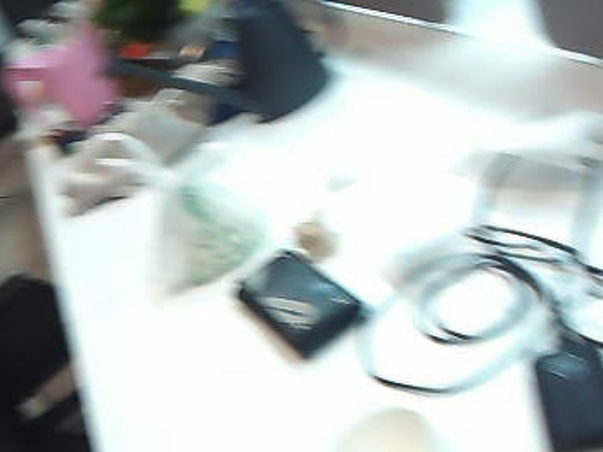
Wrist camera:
Depth check: is the surface at (38, 76) in front of the surface at (339, 356) from the camera's point of view? (yes/no) No.
What's the distance to the surface at (370, 166) from the camera position, in meters? Round it. 1.01 meters.
Compute the depth of the surface at (33, 28) in camera coordinates. Report lengths in meters. Round it. 1.86 meters.
Hey, which is nearer the camera, the surface at (121, 26) or the surface at (242, 321)? The surface at (242, 321).
Tell me the distance from the camera to the surface at (412, 439). Report lengths in meters. Round it. 0.50 meters.
